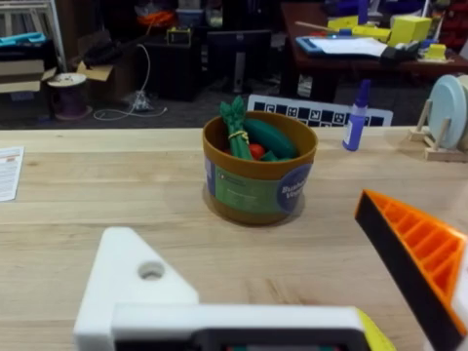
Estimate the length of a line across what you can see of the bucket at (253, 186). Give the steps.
True size ≈ 12.1 cm
Edge pixels: (206, 168), (310, 168)
Size in pixels = 310 − 206 = 104 px
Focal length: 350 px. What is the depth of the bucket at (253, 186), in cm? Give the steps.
Depth = focal length × true size ÷ size in pixels = 350 × 12.1 ÷ 104 = 40.7 cm
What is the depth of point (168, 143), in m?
0.631
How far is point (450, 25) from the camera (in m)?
2.582
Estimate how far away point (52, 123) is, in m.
3.011
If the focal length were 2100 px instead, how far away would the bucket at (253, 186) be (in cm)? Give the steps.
Depth = focal length × true size ÷ size in pixels = 2100 × 12.1 ÷ 104 = 244.3 cm
